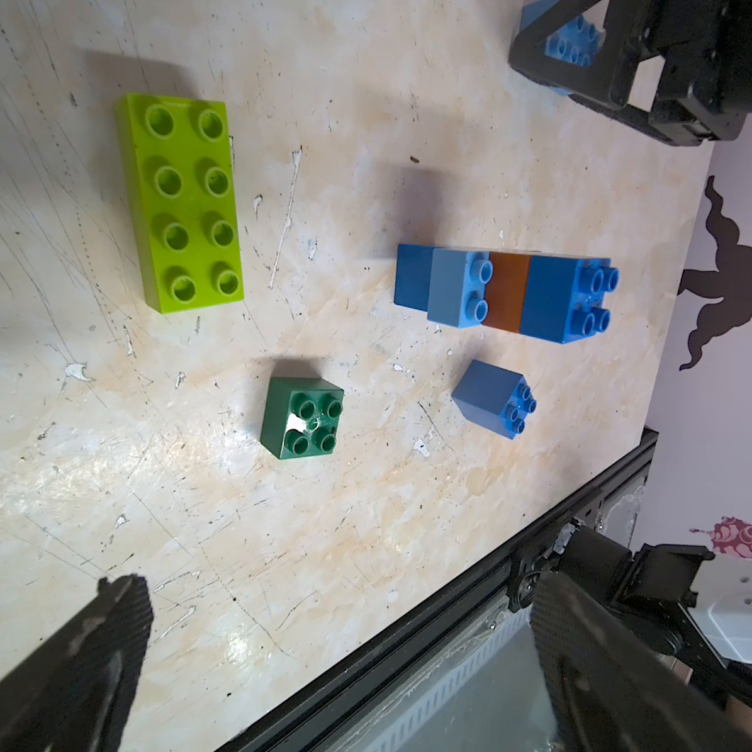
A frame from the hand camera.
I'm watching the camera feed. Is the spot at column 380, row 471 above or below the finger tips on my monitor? In the 2D image, the spot at column 380, row 471 is above the finger tips.
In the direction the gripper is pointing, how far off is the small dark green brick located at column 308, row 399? That'd be 0.099m.
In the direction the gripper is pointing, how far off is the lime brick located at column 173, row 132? That'd be 0.084m.
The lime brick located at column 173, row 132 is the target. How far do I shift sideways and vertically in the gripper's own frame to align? You'd move 0.050m left and 0.089m up.
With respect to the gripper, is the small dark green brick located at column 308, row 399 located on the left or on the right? That's left.
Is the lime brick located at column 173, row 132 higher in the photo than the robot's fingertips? Yes.
